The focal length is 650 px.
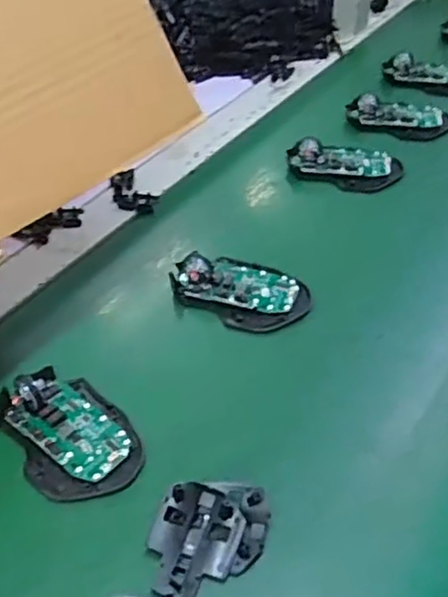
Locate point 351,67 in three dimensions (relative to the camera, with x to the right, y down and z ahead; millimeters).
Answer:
(167, -303, 863)

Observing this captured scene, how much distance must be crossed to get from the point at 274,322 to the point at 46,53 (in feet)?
0.823

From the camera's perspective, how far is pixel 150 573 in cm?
36.9

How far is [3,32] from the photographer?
0.403 m

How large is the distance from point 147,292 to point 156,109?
6.49 inches

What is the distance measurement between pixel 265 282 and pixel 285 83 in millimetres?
388

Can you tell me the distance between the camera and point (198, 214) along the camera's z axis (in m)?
0.626

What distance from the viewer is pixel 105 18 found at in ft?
1.408

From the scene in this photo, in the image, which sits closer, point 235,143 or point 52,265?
point 52,265

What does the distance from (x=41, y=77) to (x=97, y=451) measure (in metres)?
0.243

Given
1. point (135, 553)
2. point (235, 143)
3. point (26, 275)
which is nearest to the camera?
point (135, 553)

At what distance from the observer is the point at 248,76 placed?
0.834 meters

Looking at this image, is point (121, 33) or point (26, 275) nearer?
point (121, 33)

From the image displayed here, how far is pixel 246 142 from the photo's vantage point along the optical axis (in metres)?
0.721

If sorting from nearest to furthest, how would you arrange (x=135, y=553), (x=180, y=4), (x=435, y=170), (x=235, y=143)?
(x=135, y=553), (x=435, y=170), (x=235, y=143), (x=180, y=4)

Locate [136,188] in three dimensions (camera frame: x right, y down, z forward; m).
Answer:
(-0.088, -0.110, 0.656)

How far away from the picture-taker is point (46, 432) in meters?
0.439

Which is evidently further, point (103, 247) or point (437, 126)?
point (437, 126)

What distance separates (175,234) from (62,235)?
0.347 ft

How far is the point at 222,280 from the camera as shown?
0.538 meters

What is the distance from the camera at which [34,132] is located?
1.359 ft

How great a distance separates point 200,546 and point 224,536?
15 millimetres

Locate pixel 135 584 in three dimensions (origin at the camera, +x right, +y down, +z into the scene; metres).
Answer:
(-0.051, 0.164, 0.364)
